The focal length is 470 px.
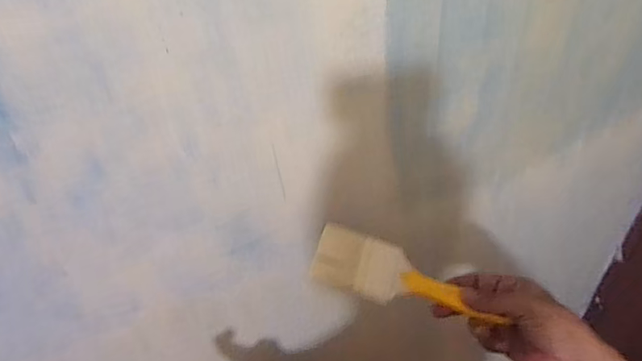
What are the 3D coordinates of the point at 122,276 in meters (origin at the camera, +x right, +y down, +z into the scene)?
(-0.230, 0.112, 0.547)

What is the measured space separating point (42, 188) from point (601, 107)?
802 mm

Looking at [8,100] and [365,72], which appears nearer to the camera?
[8,100]

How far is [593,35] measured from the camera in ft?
2.133

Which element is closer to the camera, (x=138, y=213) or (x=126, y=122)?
(x=126, y=122)

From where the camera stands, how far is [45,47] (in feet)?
1.241

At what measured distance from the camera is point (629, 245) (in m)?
1.152

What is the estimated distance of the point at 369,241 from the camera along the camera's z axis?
0.479 m

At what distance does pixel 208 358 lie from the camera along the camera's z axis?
703 mm

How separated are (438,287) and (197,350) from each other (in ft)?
1.279

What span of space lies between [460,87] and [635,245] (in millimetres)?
838

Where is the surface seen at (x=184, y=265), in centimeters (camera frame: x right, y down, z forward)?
(-16.8, 10.5, 58.1)

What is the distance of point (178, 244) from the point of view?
55.7cm

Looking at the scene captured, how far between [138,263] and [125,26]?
278mm

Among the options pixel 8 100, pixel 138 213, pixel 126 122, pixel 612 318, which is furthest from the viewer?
pixel 612 318

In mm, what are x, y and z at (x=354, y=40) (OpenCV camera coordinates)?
(35, -146, 493)

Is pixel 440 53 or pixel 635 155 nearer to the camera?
pixel 440 53

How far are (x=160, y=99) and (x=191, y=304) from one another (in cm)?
30.1

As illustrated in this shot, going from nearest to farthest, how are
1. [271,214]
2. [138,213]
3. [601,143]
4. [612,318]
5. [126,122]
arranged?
[126,122]
[138,213]
[271,214]
[601,143]
[612,318]

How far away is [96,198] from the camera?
470mm

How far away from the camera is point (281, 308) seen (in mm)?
718

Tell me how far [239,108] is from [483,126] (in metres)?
0.367

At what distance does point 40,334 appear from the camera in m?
0.547
